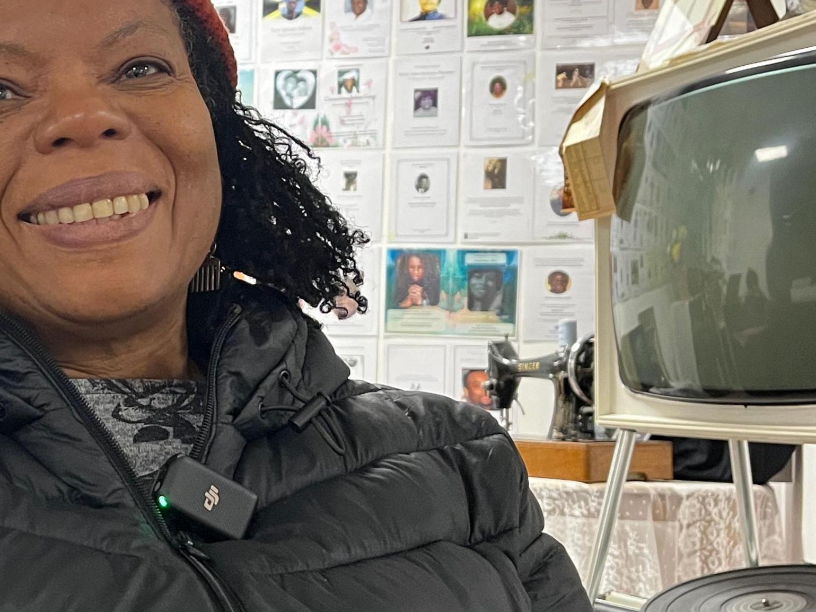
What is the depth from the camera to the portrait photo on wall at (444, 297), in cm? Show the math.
Opposite edges: (386, 289), (517, 293)
Real size parallel to the image plane ~ 36.4 cm
Size in the image = sqrt((517 - 386)**2 + (293 - 289)**2) = 131 px
Focal length ~ 1220 px
Depth = focal length * real size / size in the image = 1220 * 36.4 / 131 = 339.0 cm
